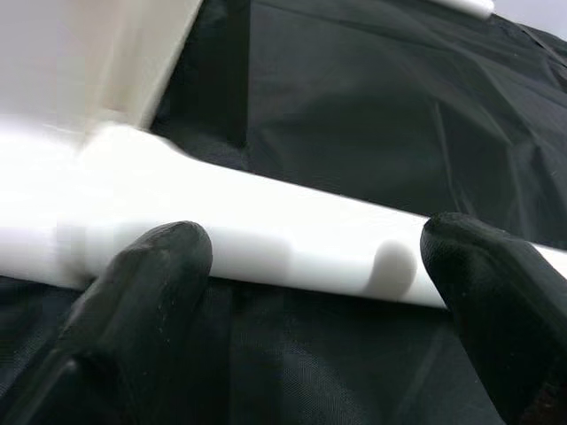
Of point (475, 204) and point (458, 329), the one farther from the camera is point (475, 204).
Of point (493, 350) and point (23, 173), the one farther from the camera is point (23, 173).
Of point (515, 396) and point (427, 147), the one farther from the camera is point (427, 147).
Measured point to point, point (23, 173) and point (515, 396) are 0.123 metres apart.
The estimated distance from point (330, 79) to point (475, 204) is 0.120 metres.
In this image, the depth of point (330, 79) is roughly 0.238 metres.
The distance of point (427, 147) from point (458, 329) is about 0.162 metres.
